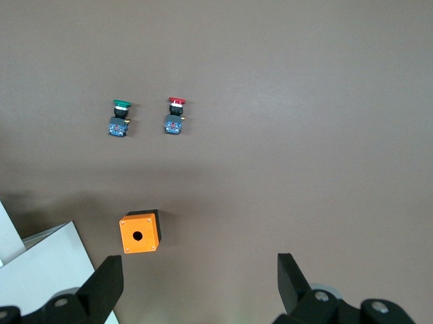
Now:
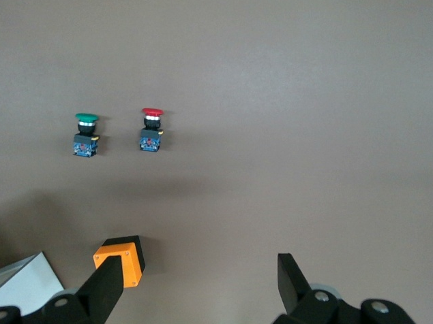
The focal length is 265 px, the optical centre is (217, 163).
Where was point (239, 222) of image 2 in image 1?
[245, 201]
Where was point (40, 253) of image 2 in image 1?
[70, 222]
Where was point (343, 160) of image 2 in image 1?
[337, 149]
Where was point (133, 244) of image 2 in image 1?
[153, 214]
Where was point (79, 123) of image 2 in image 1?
[115, 107]
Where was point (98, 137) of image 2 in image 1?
[129, 120]
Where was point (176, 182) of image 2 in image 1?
[193, 162]
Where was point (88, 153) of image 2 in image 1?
[121, 133]
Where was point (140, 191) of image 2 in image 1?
[162, 169]
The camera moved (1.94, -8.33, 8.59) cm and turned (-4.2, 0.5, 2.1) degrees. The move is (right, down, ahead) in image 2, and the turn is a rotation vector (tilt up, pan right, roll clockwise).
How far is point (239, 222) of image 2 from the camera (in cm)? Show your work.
Match in image 1: (245, 201)
Lens distortion: small
Without the rotation = (245, 201) rotated by (4.2, -0.5, -2.1) degrees = (243, 180)
Disparity in y = 180 - 222 = -42 px
Pixels from centre = 180 - 163 = 17 px
Depth = (focal length · move down - pixels from centre · move ahead) / disparity = (265 · (-8.33) - 17 · 8.59) / (-42) = (-2207.45 - 146.03) / (-42) = -2353.48 / (-42) = 56.0 cm
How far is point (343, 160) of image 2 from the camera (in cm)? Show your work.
Match in image 1: (337, 149)
Lens distortion: small
Without the rotation = (337, 149) rotated by (4.2, -0.5, -2.1) degrees = (334, 125)
Disparity in y = 125 - 160 = -35 px
Pixels from centre = 125 - 163 = -38 px
Depth = (focal length · move down - pixels from centre · move ahead) / disparity = (265 · (-8.33) - (-38) · 8.59) / (-35) = (-2207.45 - (-326.42)) / (-35) = -1881.03 / (-35) = 53.7 cm
